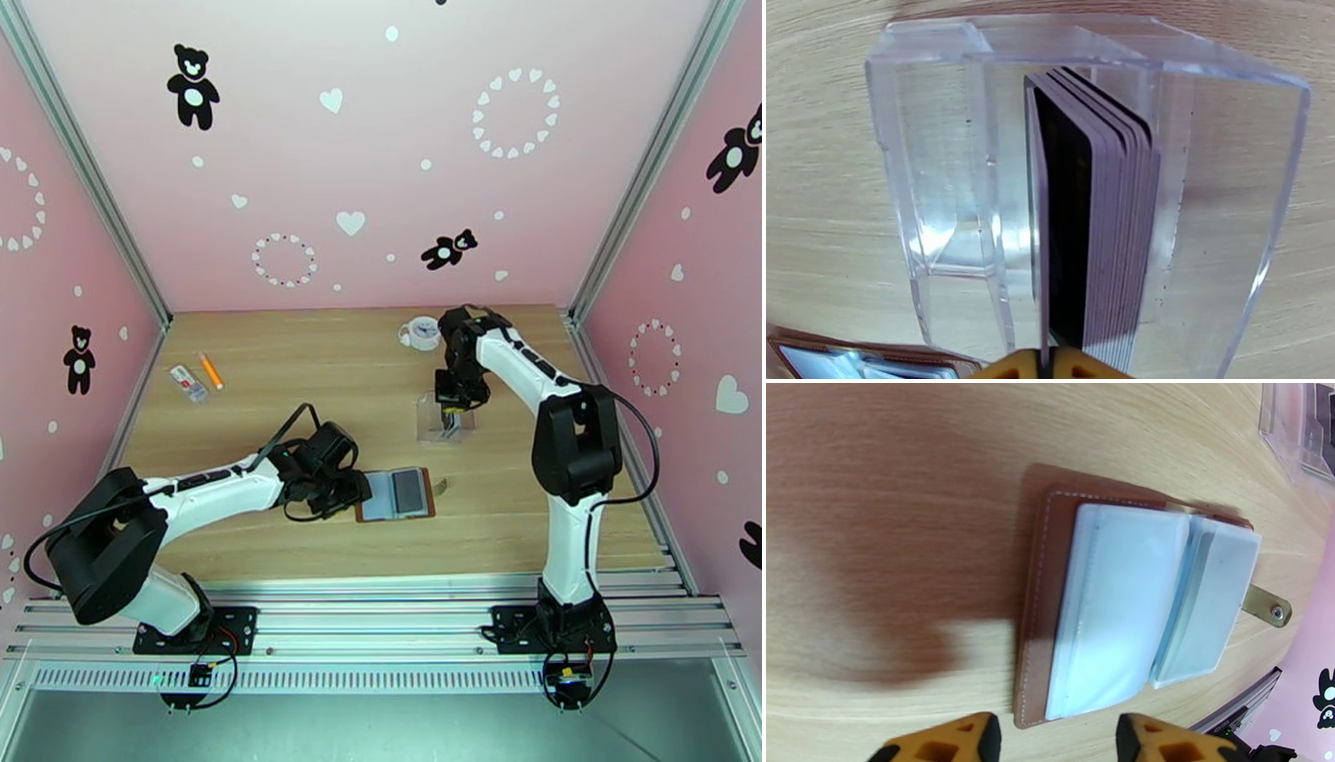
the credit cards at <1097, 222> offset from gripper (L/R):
1.0cm to the right
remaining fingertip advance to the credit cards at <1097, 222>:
1.3cm
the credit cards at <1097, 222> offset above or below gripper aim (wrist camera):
3.3cm up
